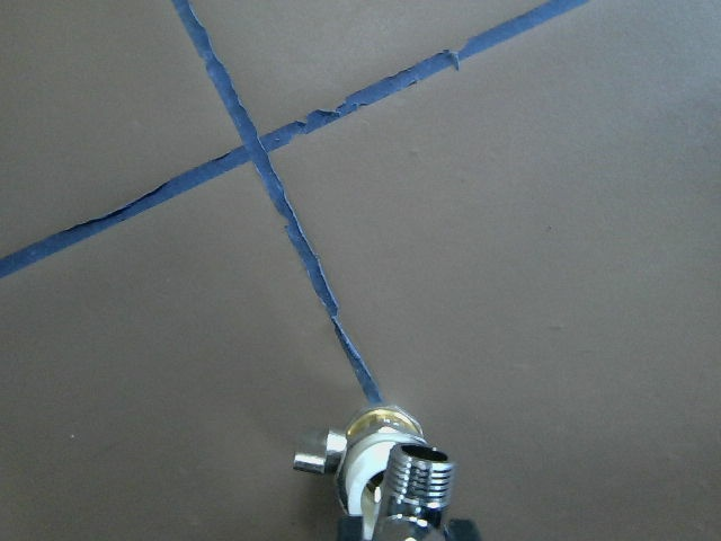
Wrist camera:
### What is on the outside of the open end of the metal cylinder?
Screw threads

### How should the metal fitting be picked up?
Grip it firmly around its solid metal body, taking care not to scrape or damage the threaded end.

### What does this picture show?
A shiny metal fitting with a threaded open end is at the bottom of the view, over a plain grey-brown surface marked with crossing strips of torn blue tape.

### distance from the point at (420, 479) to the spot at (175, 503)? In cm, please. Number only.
19.0

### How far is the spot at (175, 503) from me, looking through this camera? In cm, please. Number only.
28.1

